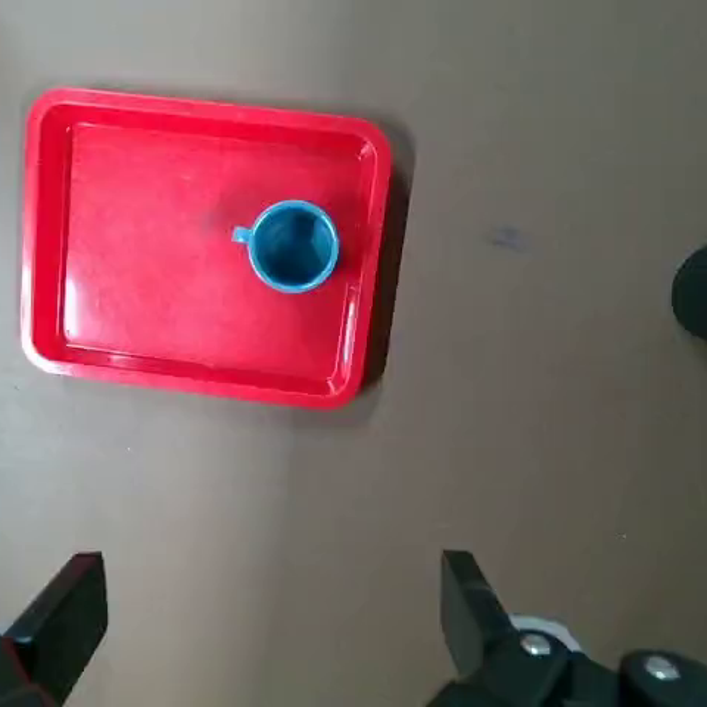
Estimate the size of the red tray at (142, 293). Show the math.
Real span: about 33.2 cm
Edges: (23, 228), (376, 267)
Span in the image = sqrt((376 - 23)^2 + (267 - 228)^2) = 355 px
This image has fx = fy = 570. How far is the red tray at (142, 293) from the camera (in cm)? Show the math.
Distance from the camera = focal length * real span / span in the image = 570 * 33.2 / 355 = 53.3 cm
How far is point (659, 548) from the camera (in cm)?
57.5
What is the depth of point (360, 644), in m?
0.614
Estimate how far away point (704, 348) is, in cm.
53.9
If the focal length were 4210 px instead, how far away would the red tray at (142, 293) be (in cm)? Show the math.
Distance from the camera = focal length * real span / span in the image = 4210 * 33.2 / 355 = 393.7 cm
